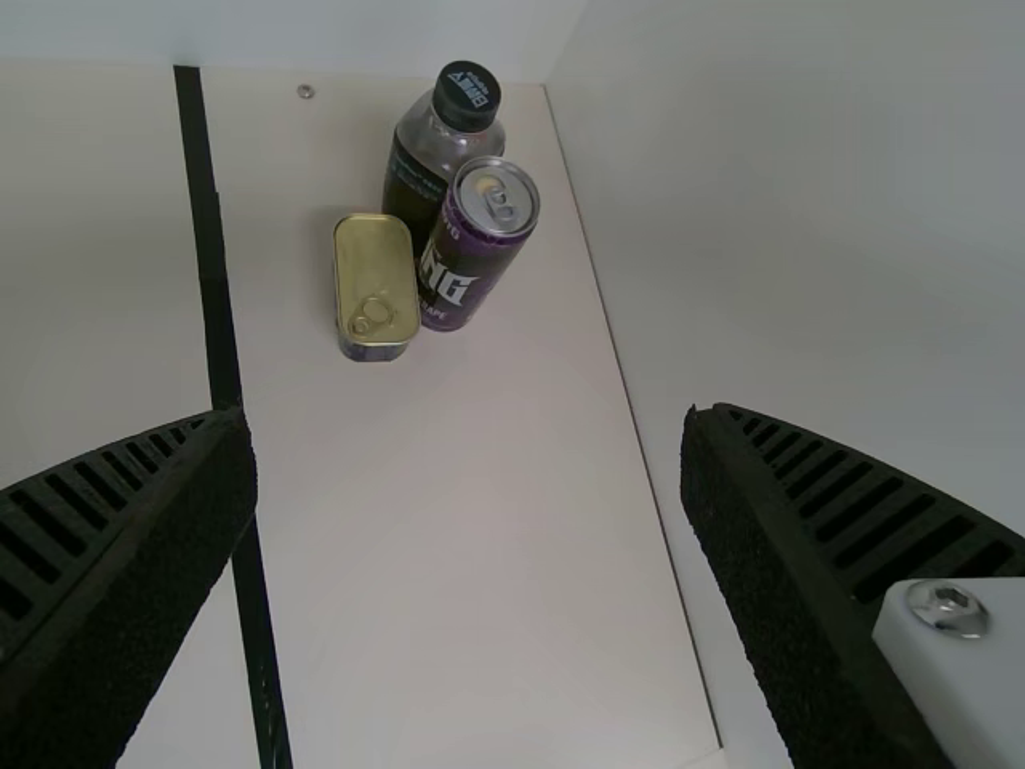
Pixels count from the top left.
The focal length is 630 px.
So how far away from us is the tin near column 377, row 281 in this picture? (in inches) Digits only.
17.5
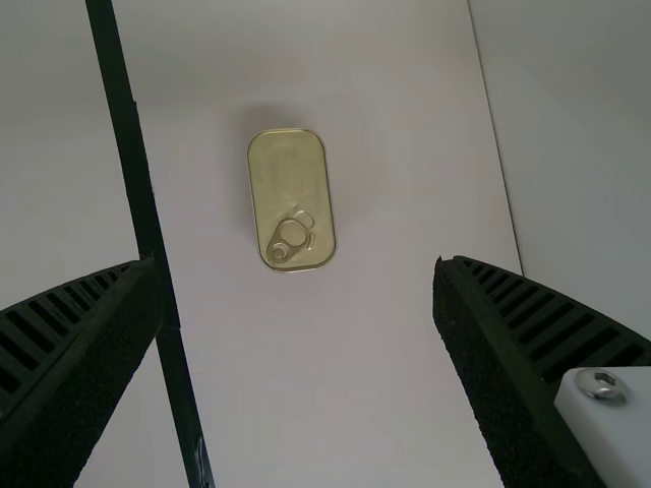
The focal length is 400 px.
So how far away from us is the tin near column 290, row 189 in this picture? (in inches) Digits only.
11.0
